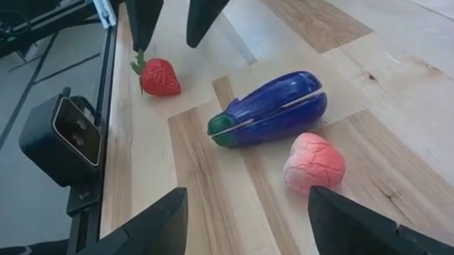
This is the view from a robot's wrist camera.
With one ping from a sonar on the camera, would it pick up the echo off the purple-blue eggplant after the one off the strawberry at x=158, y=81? no
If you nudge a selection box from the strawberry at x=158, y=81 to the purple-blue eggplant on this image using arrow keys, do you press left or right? right
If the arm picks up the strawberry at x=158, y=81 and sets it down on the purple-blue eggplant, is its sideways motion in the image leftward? no
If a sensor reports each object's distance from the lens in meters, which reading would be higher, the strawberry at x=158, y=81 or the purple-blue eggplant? the strawberry
